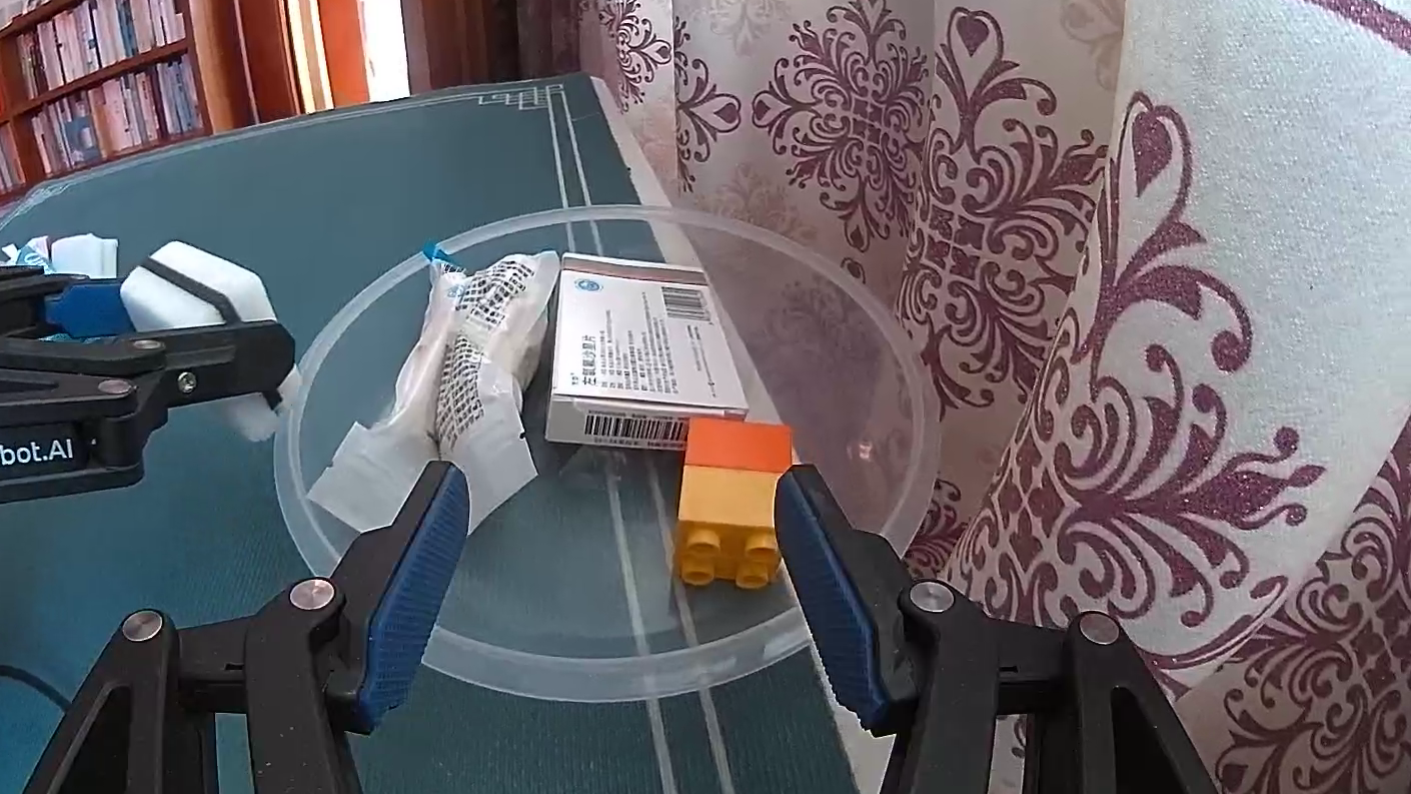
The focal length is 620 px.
Looking through the camera, the white sponge block at pixel [157, 303] is about 14.3 centimetres away.
A gripper closing on the white box needs an opening of about 6.1 centimetres.
The distance from the white box at pixel [641, 361] to the white sponge block at pixel [157, 303] is 15.6 centimetres.
From where the picture was taken, the white box is about 20.5 centimetres away.
